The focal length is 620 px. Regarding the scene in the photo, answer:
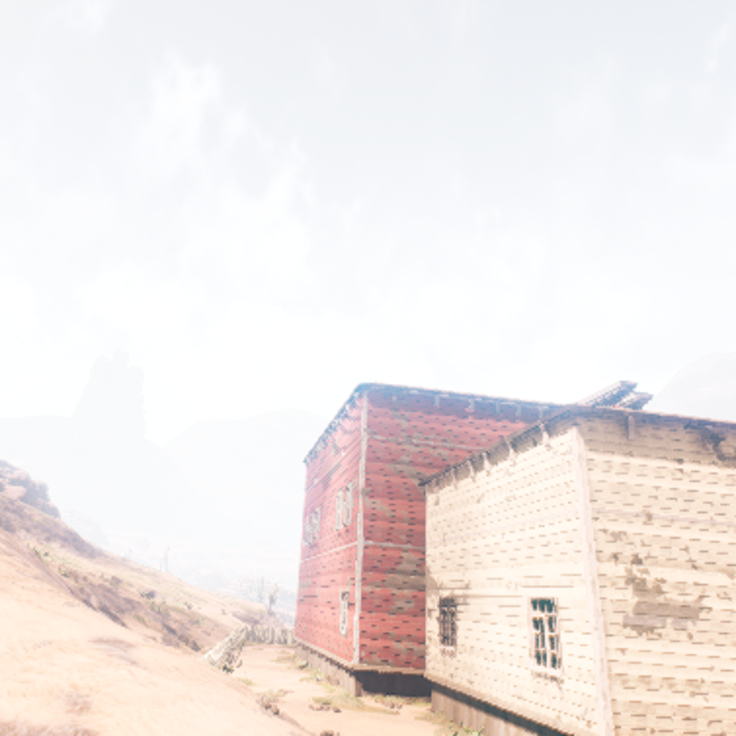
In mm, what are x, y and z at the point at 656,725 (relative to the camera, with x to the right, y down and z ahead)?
(5131, 6471, 12588)

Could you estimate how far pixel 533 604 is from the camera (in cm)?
1551

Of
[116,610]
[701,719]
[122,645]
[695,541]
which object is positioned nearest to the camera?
[122,645]

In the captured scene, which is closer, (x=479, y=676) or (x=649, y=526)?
(x=649, y=526)

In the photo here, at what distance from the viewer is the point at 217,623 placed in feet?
146

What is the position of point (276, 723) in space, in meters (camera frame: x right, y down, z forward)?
(-1.66, 6.08, 11.04)

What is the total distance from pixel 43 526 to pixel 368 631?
4454 centimetres

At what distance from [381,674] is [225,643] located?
30.2 feet

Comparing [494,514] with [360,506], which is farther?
[360,506]

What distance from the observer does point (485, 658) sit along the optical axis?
17.4 metres

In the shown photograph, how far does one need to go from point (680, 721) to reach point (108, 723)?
33.6ft

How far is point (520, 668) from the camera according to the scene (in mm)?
15577

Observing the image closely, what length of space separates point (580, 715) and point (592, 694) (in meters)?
0.64

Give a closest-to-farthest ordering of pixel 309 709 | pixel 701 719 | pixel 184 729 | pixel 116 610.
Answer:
pixel 184 729
pixel 701 719
pixel 309 709
pixel 116 610

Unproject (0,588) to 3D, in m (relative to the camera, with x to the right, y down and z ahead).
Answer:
(-7.35, 4.40, 11.95)

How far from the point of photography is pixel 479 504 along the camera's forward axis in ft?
61.6

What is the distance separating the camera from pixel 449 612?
20225 millimetres

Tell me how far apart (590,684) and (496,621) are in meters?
4.18

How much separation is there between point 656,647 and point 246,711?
7854mm

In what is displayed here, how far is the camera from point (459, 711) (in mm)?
18922

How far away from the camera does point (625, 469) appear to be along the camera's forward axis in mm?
14202

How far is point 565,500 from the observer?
47.1 ft
